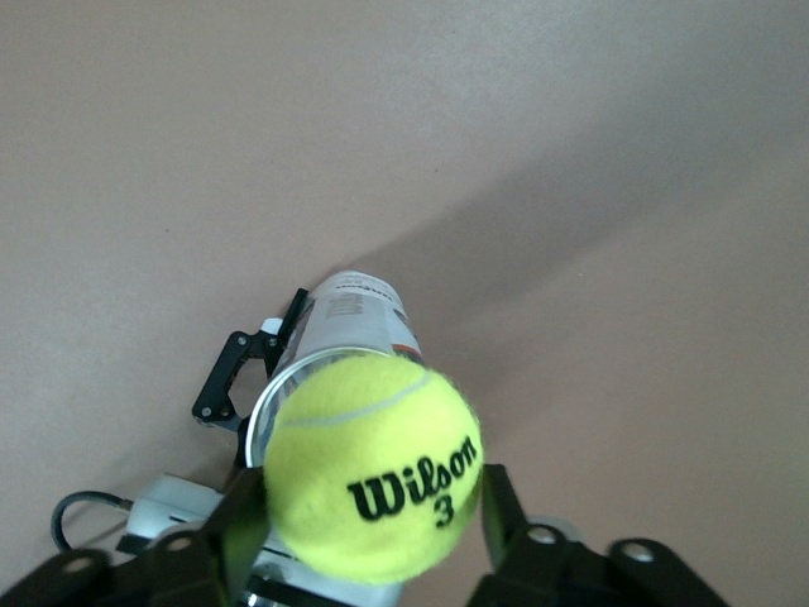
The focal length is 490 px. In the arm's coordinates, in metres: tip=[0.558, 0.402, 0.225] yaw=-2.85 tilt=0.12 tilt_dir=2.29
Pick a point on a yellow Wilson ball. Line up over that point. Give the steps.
Yellow Wilson ball: at (371, 465)
Going straight down, the gripper lands at: (375, 483)
Offset right in the image ≈ 0.000 m
Offset up in the image ≈ 0.027 m
Image right, in the arm's axes = (cos(yaw), sin(yaw)) = (cos(-2.85), sin(-2.85)) = (-0.958, -0.287)
Image up, in the arm's axes = (-sin(yaw), cos(yaw)) = (0.287, -0.958)
Move = offset right × image right + offset up × image up = 0.000 × (-0.958, -0.287) + 0.027 × (0.287, -0.958) = (0.008, -0.026) m
New position = tip + move = (0.558, 0.402) + (0.008, -0.026) = (0.566, 0.376) m
Length of the move = √(0.008² + (-0.026)²) = 0.027 m
Lined up before moving (within 0.02 m)? 0.027 ≥ 0.02, so no
